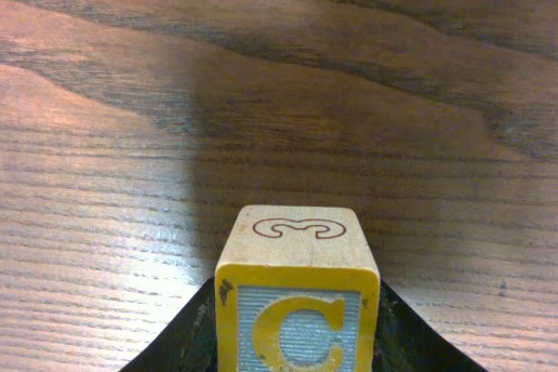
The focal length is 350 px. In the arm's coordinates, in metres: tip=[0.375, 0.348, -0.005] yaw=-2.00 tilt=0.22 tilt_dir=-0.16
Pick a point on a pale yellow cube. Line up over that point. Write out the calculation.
Pale yellow cube: at (296, 268)
Going straight down, the gripper lands at: (281, 304)
Offset right in the image: about 0.004 m
Offset up in the image: about 0.022 m
Image right, in the arm's axes = (cos(yaw), sin(yaw)) = (cos(-2.00), sin(-2.00)) = (-0.416, -0.909)
Image up, in the arm's axes = (-sin(yaw), cos(yaw)) = (0.909, -0.416)
Move = offset right * image right + offset up * image up = 0.004 * (-0.416, -0.909) + 0.022 * (0.909, -0.416) = (0.018, -0.013) m
Goal = tip + move = (0.375, 0.348) + (0.018, -0.013) = (0.393, 0.335) m
Distance to move = sqrt(0.018^2 + (-0.013)^2) = 0.022 m
Already lined up (within 0.02 m)? 0.022 >= 0.02, so no
